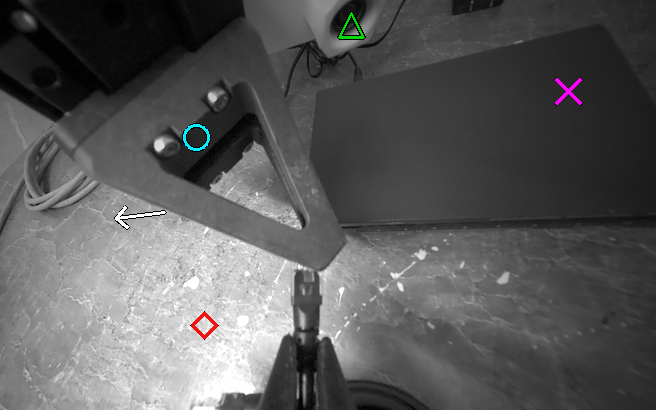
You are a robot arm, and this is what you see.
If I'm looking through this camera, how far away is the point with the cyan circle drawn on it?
0.078 meters
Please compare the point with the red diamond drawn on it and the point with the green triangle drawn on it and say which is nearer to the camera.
The point with the green triangle drawn on it
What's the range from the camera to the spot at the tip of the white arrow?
0.227 meters
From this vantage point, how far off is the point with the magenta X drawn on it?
0.130 meters
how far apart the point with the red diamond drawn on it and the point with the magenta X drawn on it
0.236 meters
